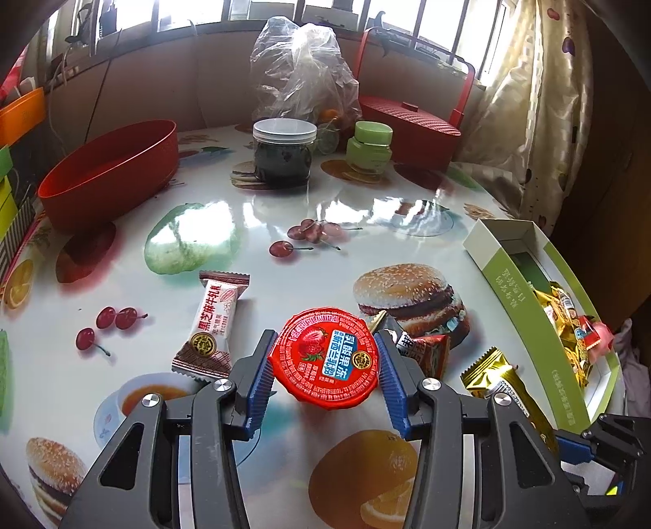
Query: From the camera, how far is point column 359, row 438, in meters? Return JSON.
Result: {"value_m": 0.113}
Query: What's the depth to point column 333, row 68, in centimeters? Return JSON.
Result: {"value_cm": 27.4}
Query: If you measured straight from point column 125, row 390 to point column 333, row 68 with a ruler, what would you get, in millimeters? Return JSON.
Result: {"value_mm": 429}
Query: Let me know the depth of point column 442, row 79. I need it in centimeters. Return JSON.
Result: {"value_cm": 45.1}
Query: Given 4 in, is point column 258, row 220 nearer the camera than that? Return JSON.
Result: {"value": false}
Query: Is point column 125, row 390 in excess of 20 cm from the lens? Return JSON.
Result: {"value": false}
